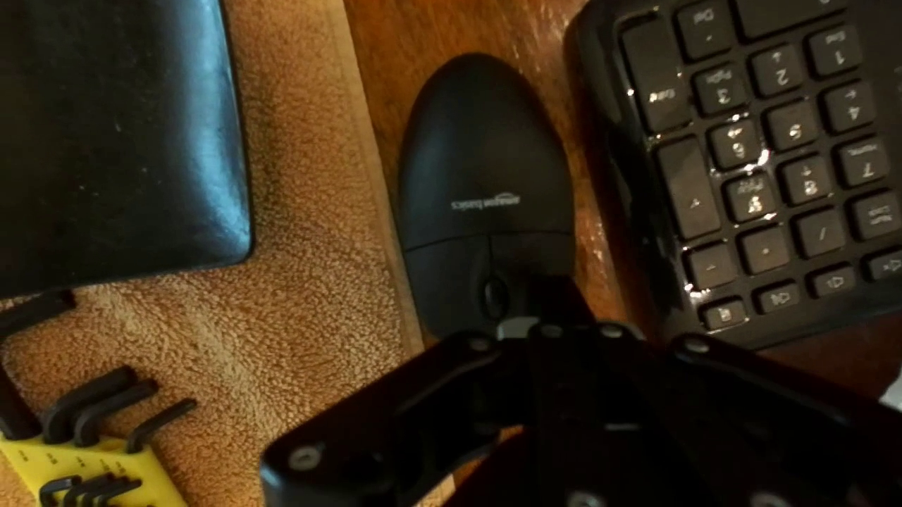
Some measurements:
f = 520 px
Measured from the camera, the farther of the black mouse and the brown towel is the brown towel.
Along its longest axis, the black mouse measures 93 mm.
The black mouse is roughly 61 mm across.
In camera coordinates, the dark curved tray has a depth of 180 mm.
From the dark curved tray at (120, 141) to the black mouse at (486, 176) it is 128 mm.
